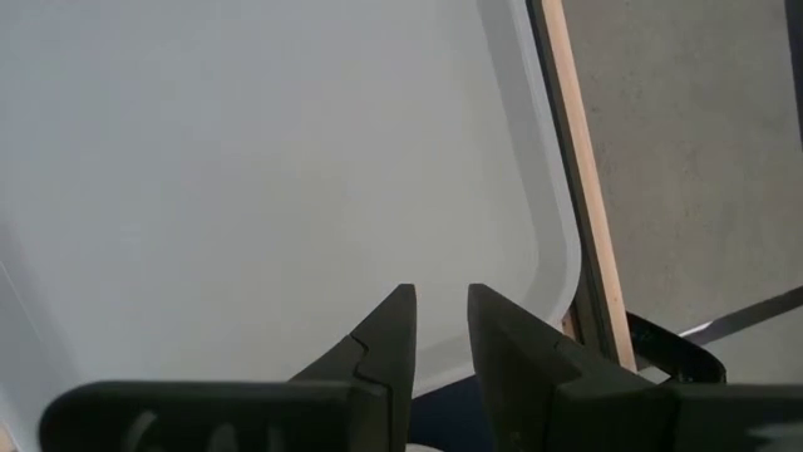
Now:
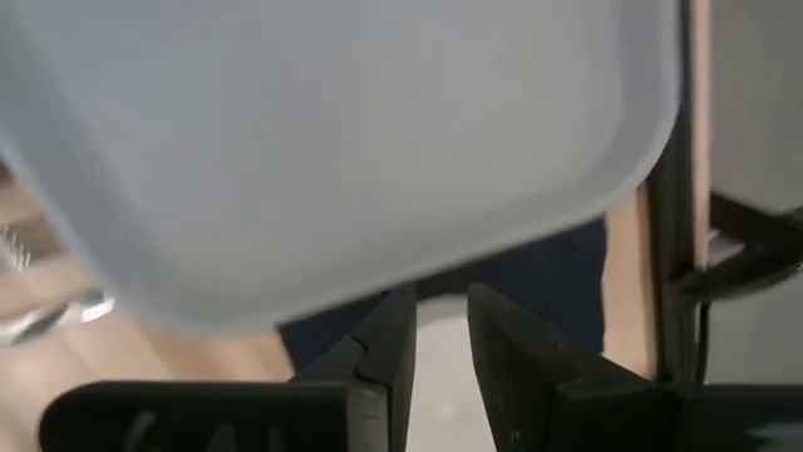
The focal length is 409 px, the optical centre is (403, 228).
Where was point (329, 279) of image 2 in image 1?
hidden
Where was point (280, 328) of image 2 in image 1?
out of view
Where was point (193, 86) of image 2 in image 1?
[148, 244]
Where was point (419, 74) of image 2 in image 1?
[357, 231]
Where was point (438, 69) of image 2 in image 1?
[373, 226]
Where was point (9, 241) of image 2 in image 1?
out of view
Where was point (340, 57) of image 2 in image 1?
[285, 218]
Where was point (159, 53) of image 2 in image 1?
[120, 217]
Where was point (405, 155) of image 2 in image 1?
[345, 300]
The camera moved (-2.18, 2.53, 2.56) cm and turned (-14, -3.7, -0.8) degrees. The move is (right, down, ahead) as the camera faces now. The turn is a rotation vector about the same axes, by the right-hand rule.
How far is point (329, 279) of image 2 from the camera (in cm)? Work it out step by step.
Match in image 1: hidden, so can't triangulate
Depth by eye ≈ 25.8 cm
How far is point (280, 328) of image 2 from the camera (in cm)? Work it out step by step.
Match in image 1: out of view, so can't triangulate
Depth by eye ≈ 27.7 cm
